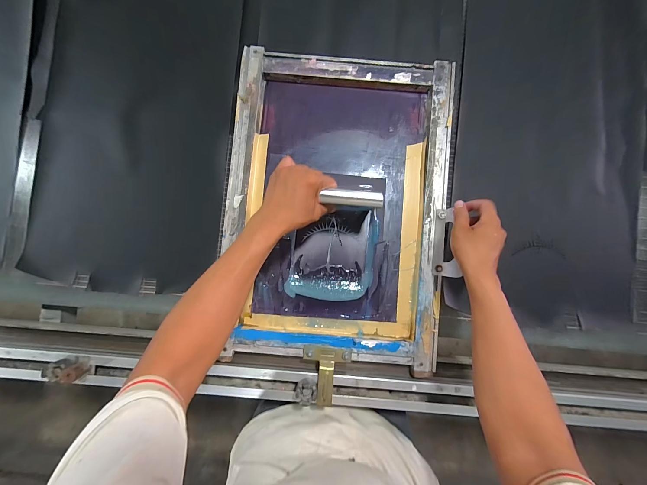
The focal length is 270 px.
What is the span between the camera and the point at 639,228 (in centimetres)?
52.4

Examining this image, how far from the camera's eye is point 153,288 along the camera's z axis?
511 mm

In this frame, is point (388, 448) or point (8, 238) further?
point (8, 238)

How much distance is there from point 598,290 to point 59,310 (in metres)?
1.06

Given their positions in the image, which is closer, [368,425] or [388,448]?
[388,448]

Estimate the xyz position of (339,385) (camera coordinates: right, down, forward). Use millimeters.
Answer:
(29, 258, 493)

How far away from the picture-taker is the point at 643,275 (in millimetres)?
518

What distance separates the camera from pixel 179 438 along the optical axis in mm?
239

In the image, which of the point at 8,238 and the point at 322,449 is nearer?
the point at 322,449

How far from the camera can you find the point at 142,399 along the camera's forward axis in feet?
0.80

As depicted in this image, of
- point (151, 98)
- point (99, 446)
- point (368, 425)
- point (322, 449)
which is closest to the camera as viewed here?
point (99, 446)

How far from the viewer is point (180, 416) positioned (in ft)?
0.81

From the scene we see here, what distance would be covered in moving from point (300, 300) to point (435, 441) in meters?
1.23

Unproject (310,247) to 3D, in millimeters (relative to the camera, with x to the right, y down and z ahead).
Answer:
(-24, 9, 517)

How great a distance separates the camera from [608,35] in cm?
54.4

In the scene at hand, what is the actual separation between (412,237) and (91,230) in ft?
1.99

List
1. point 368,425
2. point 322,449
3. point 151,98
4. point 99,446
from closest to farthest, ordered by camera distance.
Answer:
point 99,446 → point 322,449 → point 368,425 → point 151,98

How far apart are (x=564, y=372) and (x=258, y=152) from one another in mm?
698

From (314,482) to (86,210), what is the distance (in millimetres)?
585

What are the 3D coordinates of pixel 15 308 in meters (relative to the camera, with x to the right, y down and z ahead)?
(-1.351, 0.290, 1.199)

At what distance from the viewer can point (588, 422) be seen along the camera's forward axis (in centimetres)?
50.1

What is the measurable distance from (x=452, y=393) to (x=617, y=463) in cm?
161.5

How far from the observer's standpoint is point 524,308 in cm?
51.3
